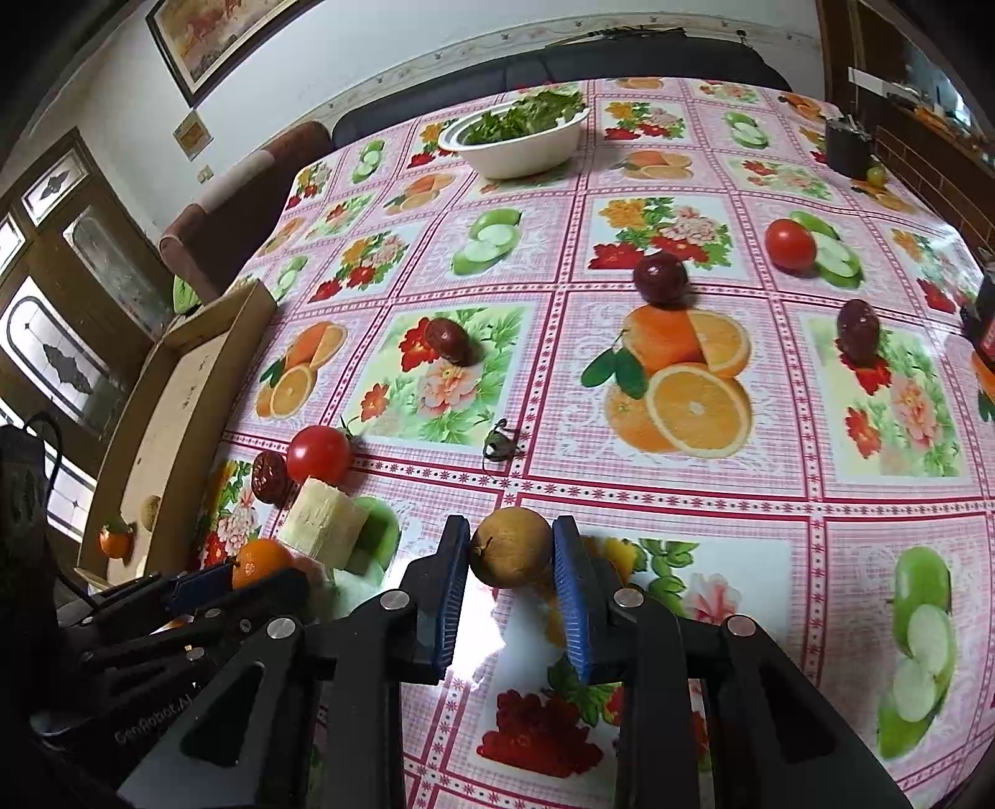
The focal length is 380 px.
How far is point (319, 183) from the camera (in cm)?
44.8
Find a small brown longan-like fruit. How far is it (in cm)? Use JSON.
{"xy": [512, 545], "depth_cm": 10.9}
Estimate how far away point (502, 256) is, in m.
0.240
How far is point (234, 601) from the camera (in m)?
0.106
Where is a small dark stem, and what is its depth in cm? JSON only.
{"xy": [502, 444], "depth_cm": 16.0}
